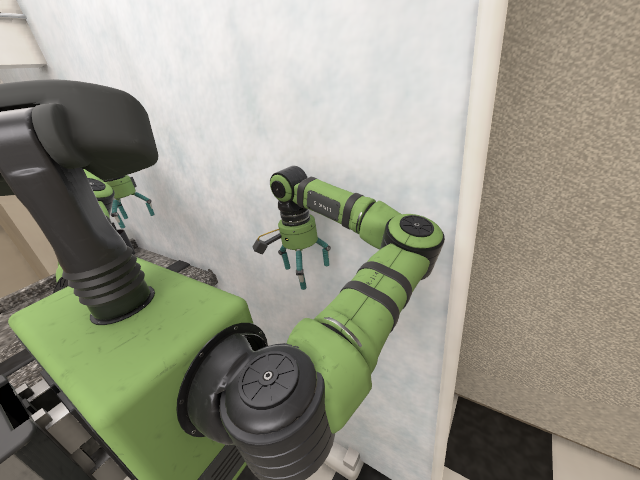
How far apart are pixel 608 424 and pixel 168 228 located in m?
1.944

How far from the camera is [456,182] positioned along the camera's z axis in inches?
20.74

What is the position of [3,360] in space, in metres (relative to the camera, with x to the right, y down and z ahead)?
(-1.006, 0.383, 0.921)

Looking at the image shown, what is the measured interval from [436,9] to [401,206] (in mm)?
325

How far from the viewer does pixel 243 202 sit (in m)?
0.890

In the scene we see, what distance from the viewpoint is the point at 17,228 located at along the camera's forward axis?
1832 mm

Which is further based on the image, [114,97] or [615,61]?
[615,61]

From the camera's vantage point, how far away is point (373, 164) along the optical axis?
0.599 metres

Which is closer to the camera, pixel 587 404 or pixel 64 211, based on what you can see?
pixel 64 211

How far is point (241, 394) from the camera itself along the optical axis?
244 millimetres

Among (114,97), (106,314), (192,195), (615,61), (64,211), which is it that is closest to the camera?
(64,211)

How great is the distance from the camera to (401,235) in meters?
0.426

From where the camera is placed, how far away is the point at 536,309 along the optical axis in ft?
3.528

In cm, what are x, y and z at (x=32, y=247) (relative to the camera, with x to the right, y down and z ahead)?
(-188.2, 4.9, 189.6)

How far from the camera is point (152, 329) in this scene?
300mm

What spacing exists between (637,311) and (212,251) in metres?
1.446

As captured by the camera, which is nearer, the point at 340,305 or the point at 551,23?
the point at 340,305

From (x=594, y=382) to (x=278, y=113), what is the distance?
145.4 cm

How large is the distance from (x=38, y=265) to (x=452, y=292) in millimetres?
2738

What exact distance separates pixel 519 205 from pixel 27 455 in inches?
46.50

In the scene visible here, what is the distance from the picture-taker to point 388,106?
530 mm

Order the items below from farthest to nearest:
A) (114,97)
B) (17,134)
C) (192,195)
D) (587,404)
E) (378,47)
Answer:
1. (587,404)
2. (192,195)
3. (378,47)
4. (114,97)
5. (17,134)

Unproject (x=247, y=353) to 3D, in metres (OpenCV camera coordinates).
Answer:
(-0.071, 0.112, 0.285)
